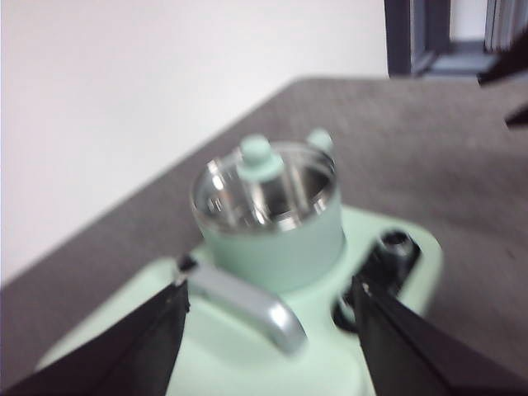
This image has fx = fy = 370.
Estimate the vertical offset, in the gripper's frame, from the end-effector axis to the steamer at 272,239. 8.2 cm down
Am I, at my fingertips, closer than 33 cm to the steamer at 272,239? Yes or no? yes
